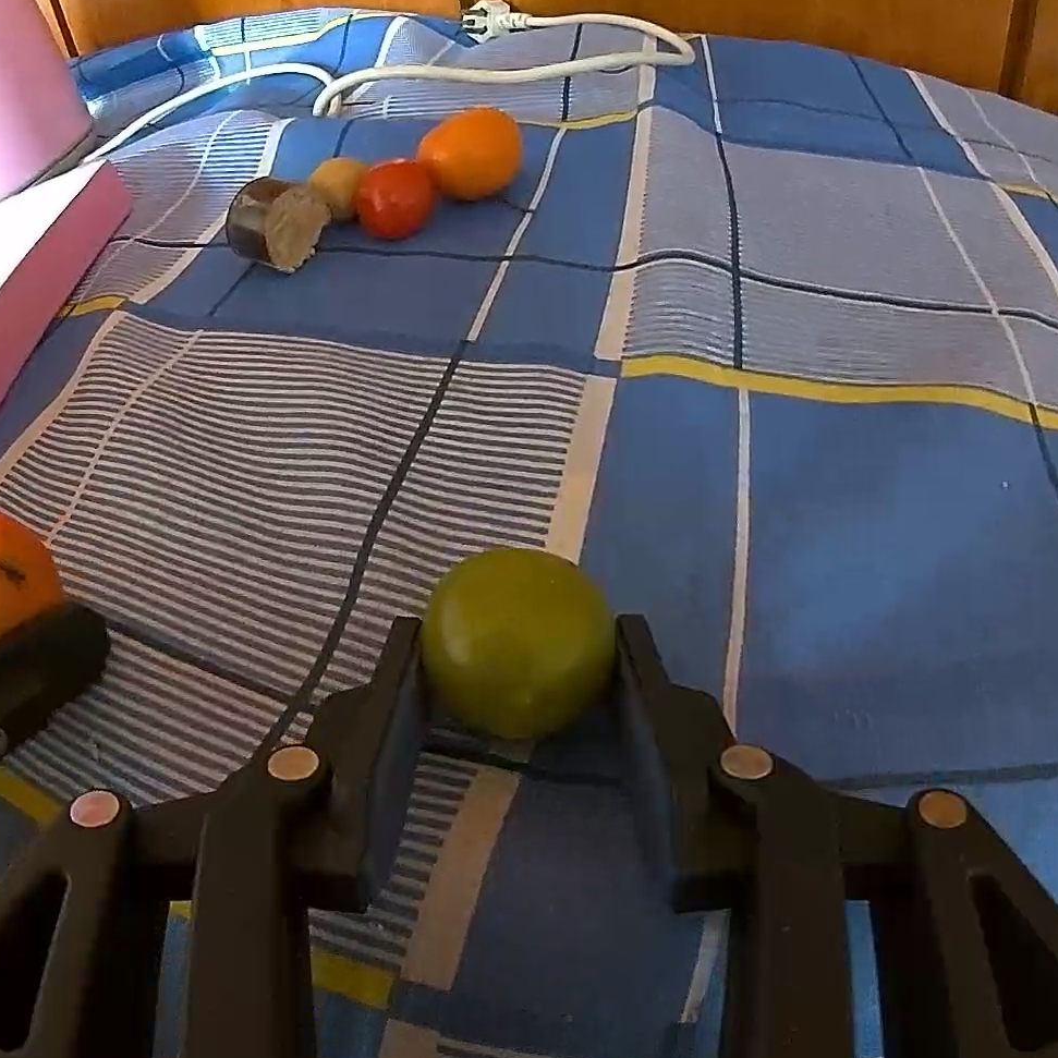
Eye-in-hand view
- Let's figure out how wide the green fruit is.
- 3.1 cm, roughly.
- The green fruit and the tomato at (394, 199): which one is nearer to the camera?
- The green fruit is closer.
